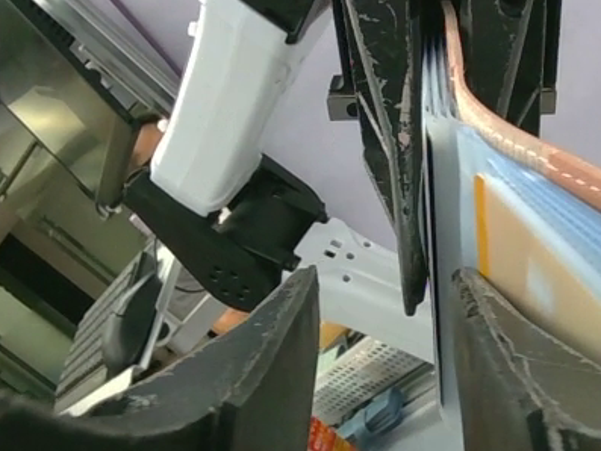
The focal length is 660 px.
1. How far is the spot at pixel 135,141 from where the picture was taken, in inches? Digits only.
26.1
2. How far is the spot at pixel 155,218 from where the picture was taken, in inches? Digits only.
18.0
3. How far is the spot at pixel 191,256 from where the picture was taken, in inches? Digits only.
18.3
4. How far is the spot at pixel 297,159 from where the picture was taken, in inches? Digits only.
30.4
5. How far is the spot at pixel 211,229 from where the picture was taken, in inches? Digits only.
17.9
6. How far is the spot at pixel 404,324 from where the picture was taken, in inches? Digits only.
17.4
